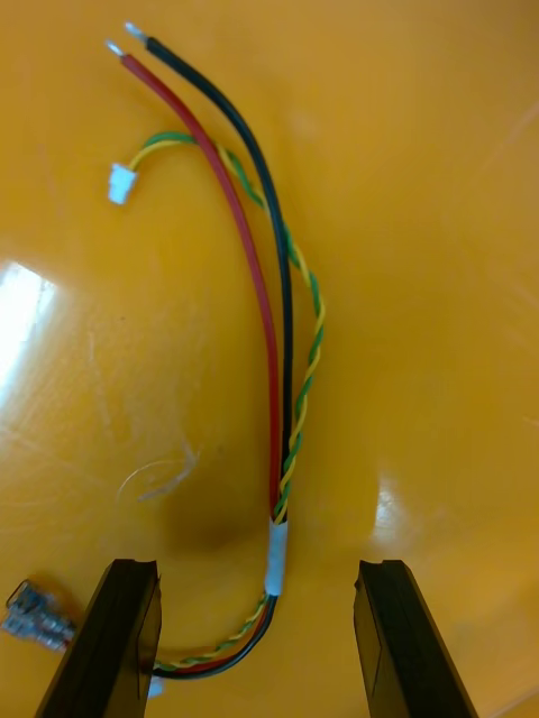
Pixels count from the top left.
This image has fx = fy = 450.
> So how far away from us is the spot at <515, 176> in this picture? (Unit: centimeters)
Somewhere near 8 centimeters.
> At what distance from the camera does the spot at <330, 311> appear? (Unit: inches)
It's 3 inches away.
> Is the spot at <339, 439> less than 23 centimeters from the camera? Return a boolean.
true
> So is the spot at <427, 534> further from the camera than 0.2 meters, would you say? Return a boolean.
false
